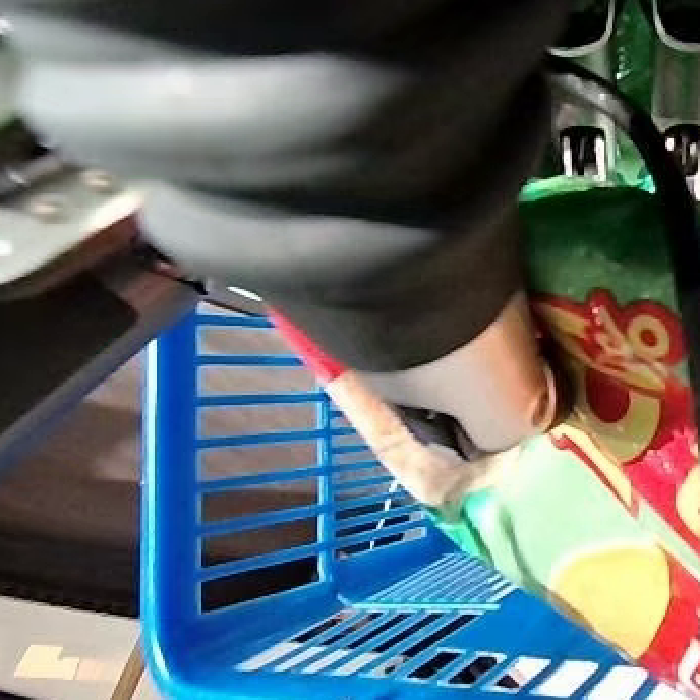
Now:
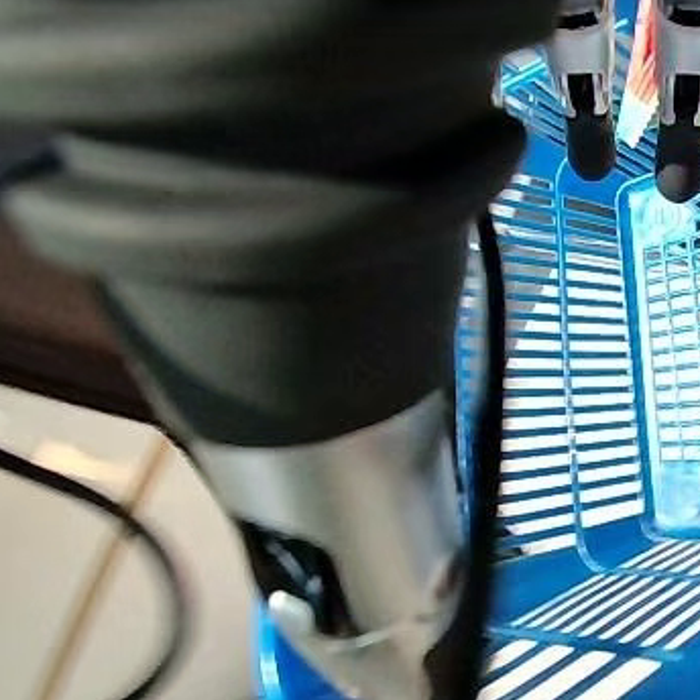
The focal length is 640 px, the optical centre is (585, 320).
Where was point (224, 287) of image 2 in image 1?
moved
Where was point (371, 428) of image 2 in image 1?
moved
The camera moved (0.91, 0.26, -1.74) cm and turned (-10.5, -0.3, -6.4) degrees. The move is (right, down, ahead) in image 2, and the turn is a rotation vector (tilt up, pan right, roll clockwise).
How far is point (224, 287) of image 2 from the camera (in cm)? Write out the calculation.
Same point in image 1: it moved, so can't triangulate
Depth ≈ 6.9 cm
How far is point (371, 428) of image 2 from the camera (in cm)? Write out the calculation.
Same point in image 1: it moved, so can't triangulate
Depth ≈ 9.0 cm
